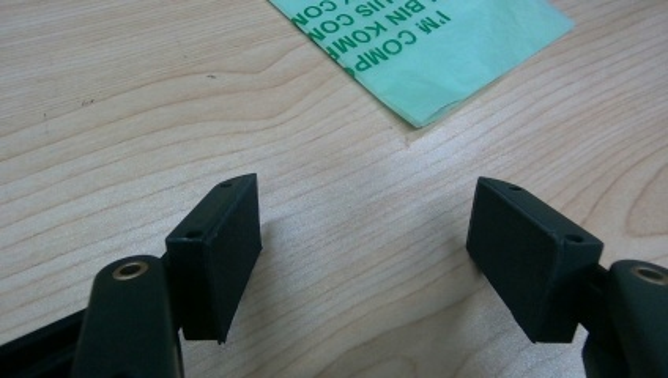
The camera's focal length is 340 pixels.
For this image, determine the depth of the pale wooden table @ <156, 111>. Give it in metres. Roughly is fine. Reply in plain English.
The pale wooden table @ <156, 111> sits 0.13 metres from the camera.

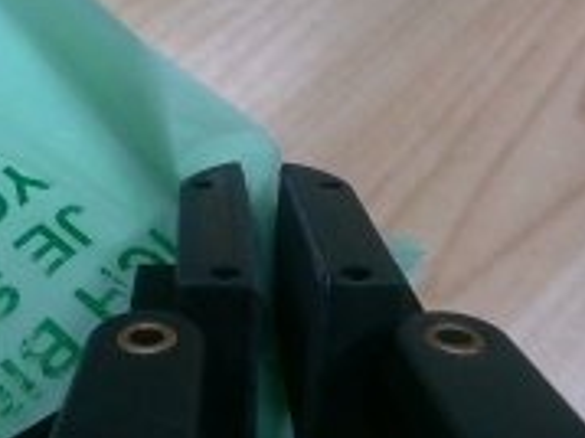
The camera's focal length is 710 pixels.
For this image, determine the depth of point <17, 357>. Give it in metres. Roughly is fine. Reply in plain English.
Point <17, 357> sits 0.09 metres from the camera.

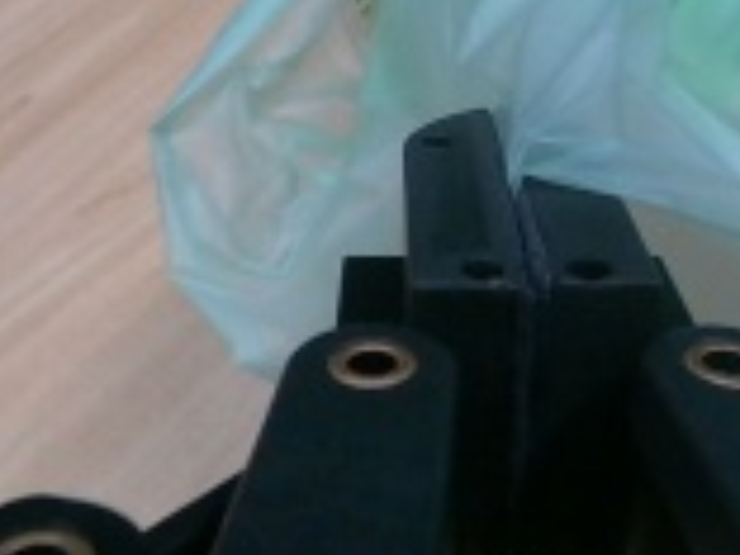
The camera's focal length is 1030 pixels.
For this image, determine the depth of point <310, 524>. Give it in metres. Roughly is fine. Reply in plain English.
Point <310, 524> sits 0.06 metres from the camera.

